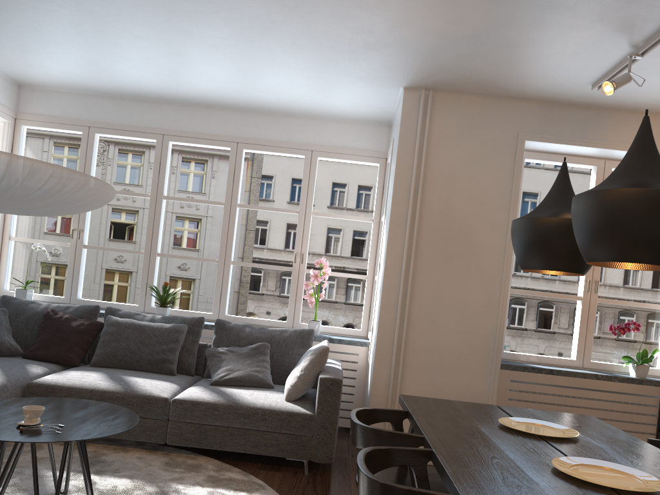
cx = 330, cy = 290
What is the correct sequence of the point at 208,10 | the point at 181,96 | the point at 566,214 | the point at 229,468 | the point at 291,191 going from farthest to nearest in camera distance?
the point at 291,191 > the point at 181,96 > the point at 229,468 > the point at 208,10 > the point at 566,214

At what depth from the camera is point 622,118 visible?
14.0 ft

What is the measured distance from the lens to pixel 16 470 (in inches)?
127

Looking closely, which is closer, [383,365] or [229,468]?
[229,468]

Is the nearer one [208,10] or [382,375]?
[208,10]

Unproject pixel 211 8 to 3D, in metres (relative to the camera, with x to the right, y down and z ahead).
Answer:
(-0.69, -1.66, 3.35)

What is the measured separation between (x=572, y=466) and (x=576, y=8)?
2282 millimetres

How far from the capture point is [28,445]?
3.66 metres

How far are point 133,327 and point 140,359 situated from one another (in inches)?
11.2

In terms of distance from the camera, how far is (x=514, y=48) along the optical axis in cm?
343

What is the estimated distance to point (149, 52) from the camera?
13.6 ft

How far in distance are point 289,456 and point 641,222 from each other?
2.64 metres

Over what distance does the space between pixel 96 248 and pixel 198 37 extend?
7.73ft

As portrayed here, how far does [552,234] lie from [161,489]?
95.9 inches

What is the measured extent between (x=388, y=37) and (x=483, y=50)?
60cm

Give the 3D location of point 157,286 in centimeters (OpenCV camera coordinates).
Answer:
(-1828, -41, 6042)

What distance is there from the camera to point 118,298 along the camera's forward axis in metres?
60.5

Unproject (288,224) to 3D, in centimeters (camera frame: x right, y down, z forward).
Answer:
(-440, -696, 6032)

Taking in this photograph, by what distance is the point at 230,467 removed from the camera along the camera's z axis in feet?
12.1

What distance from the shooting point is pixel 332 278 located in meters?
59.1

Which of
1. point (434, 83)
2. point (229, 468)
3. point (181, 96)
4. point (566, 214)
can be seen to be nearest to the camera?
point (566, 214)

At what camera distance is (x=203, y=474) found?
348cm

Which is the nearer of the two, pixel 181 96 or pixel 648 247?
pixel 648 247
